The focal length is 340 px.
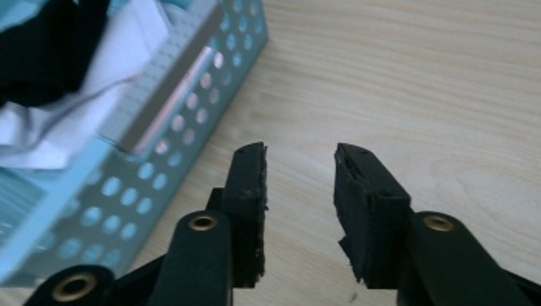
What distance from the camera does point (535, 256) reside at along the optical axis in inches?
6.16

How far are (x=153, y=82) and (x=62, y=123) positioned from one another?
126 millimetres

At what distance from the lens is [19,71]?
0.21 m

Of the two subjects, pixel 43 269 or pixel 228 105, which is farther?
pixel 228 105

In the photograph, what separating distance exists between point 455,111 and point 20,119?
27.2cm

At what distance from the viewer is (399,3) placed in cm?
23.9

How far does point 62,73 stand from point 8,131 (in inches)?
2.00

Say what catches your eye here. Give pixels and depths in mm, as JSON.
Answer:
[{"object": "basket", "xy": [167, 126], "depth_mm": 171}]

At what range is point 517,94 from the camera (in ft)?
0.63

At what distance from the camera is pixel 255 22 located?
0.21 metres

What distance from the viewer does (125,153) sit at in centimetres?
13.2

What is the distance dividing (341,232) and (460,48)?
0.470 feet

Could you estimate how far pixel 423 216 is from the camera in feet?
0.24

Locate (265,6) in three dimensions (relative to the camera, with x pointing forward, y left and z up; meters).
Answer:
(0.263, 0.004, 0.116)

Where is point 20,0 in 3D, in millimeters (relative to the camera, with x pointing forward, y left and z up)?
(323, 244, 149)

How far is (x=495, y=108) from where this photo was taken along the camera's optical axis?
0.628 feet

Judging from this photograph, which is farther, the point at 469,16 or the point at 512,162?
the point at 469,16

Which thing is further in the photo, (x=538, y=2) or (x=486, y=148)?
(x=538, y=2)
